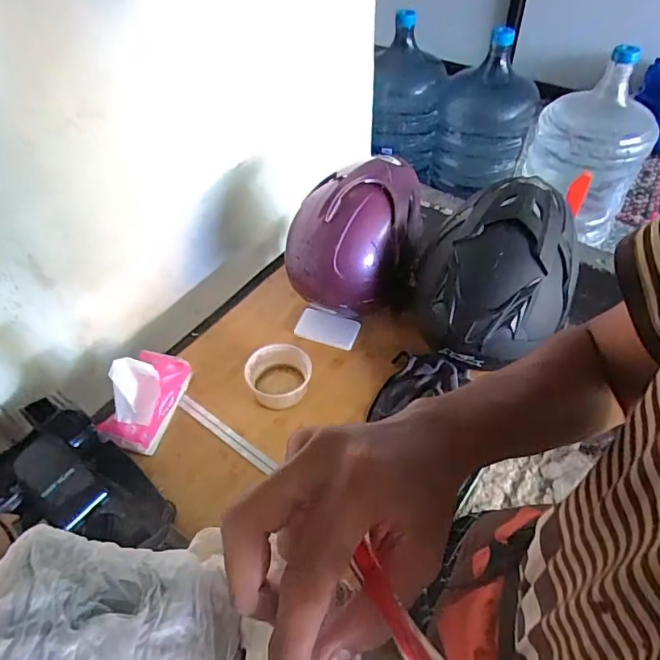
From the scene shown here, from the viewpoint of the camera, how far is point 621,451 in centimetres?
31.9

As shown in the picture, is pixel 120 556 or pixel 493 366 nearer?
pixel 120 556

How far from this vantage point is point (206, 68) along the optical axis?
104.4 cm

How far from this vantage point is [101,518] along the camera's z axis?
68.6cm

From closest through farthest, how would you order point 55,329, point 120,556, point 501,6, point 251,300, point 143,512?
point 120,556, point 143,512, point 55,329, point 251,300, point 501,6

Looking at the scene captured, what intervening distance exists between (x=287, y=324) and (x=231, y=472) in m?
0.32

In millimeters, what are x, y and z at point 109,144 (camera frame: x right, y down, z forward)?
(-359, -302, 777)

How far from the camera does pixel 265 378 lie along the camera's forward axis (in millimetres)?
872

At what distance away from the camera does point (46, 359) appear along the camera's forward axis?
0.84 metres

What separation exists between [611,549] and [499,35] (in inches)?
45.84

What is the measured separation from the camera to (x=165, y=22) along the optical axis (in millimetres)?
843

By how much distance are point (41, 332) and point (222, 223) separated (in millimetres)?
440

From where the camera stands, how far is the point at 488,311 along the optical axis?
69.1cm

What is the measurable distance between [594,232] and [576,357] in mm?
1036

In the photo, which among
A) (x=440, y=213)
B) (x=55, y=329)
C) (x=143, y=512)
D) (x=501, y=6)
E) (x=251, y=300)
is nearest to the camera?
(x=143, y=512)

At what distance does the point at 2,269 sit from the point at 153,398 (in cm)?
30.0

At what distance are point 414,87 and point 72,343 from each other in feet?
3.62

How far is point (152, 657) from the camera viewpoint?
7.03 inches

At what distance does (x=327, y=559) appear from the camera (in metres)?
0.18

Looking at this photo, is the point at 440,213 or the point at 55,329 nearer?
the point at 55,329

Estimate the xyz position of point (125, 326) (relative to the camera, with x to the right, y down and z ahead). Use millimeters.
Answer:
(-409, -7, 953)

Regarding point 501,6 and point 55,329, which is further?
point 501,6

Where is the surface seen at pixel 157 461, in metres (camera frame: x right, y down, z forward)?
(-0.289, 0.220, 0.799)
